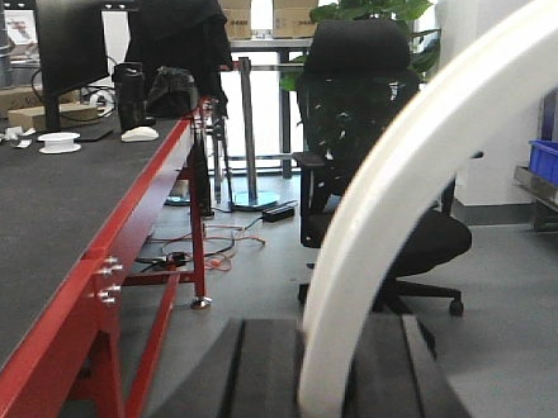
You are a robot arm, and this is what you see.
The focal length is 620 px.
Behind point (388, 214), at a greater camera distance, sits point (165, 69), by 2.04m.
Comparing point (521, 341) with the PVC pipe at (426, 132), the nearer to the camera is the PVC pipe at (426, 132).
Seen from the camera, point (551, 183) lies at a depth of 2.60m.
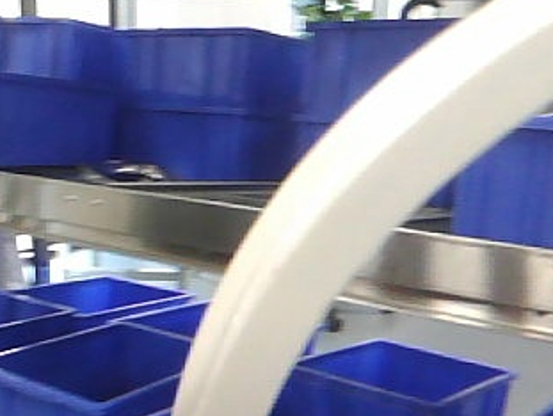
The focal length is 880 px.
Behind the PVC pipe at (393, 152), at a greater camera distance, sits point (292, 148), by 1.88m.
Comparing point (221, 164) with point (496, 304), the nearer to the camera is point (496, 304).
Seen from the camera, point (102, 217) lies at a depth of 1.20m.
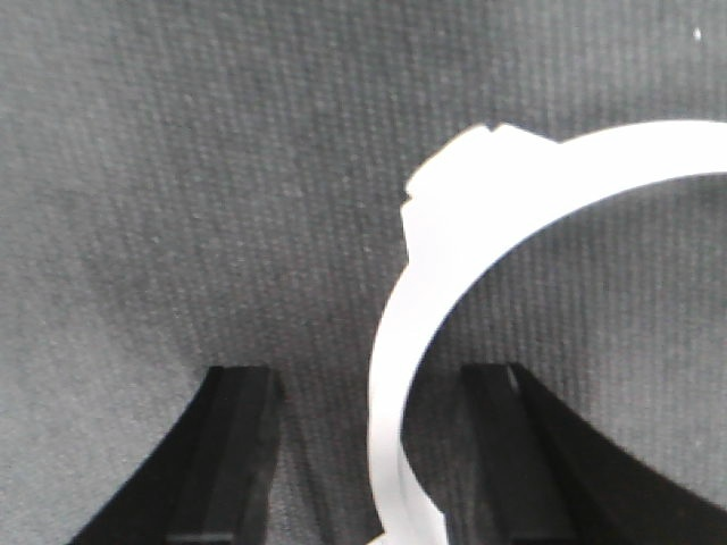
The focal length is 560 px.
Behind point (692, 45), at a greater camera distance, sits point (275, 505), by 0.03m.
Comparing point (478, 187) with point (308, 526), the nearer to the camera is point (478, 187).
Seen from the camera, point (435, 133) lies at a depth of 0.11m.
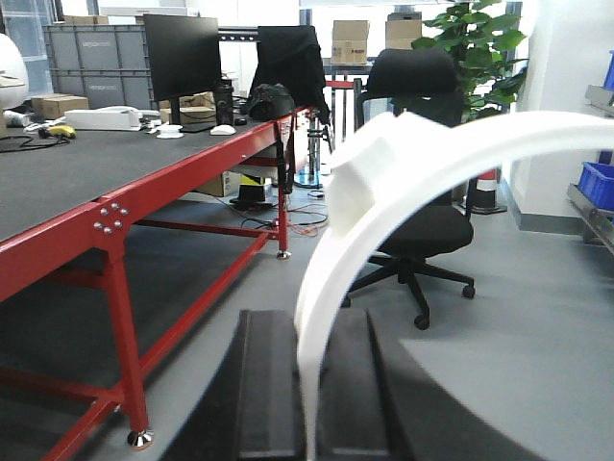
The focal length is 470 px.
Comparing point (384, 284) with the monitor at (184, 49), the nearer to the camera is the monitor at (184, 49).
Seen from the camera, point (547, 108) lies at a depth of 2.57m.
